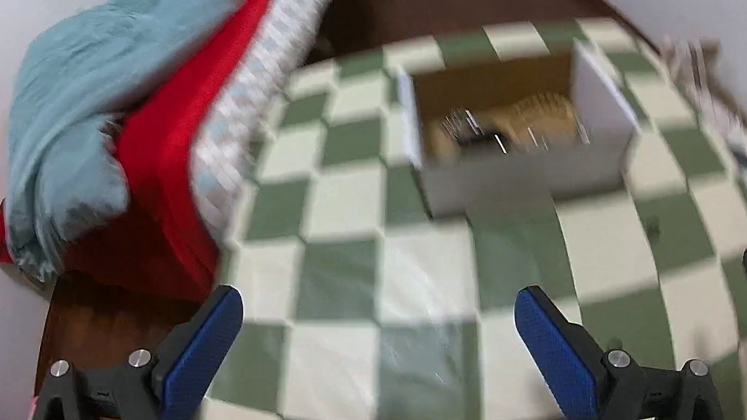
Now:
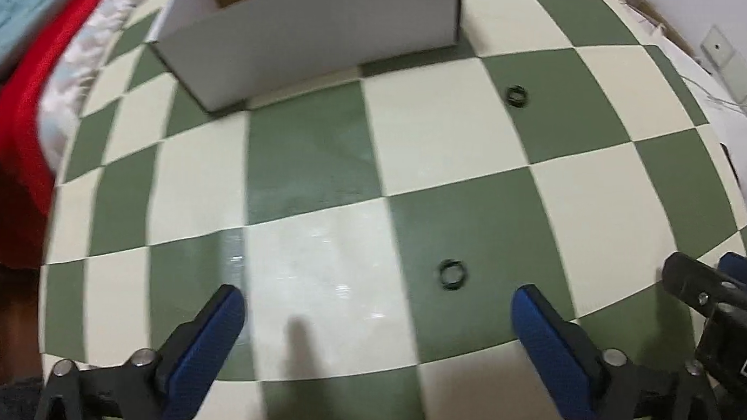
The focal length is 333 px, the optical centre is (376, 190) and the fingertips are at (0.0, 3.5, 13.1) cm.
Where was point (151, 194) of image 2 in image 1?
[376, 283]
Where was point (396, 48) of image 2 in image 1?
[578, 185]
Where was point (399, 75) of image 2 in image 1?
[582, 211]
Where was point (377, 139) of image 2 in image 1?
[570, 261]
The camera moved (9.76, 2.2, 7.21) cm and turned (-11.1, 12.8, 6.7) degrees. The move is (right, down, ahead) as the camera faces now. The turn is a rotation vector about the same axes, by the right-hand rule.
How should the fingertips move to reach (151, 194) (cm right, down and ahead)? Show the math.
In image 1: (376, 283)
Lens distortion: too large to triangulate
Estimated depth ≈ 18.3 cm
Right of the camera ≈ -14.9 cm
Down from the camera ≈ 0.3 cm
From the fingertips = (right, down, depth) − fingertips = (-14.9, 0.3, 18.3) − (0.0, 3.5, 13.1) = (-14.9, -3.2, 5.2) cm
Between the fingers? no
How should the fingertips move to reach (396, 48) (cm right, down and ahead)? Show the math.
In image 1: (578, 185)
Lens distortion: too large to triangulate
Estimated depth ≈ 19.1 cm
Right of the camera ≈ 1.2 cm
Down from the camera ≈ -8.7 cm
From the fingertips = (right, down, depth) − fingertips = (1.2, -8.7, 19.1) − (0.0, 3.5, 13.1) = (1.2, -12.2, 6.0) cm
Between the fingers? no
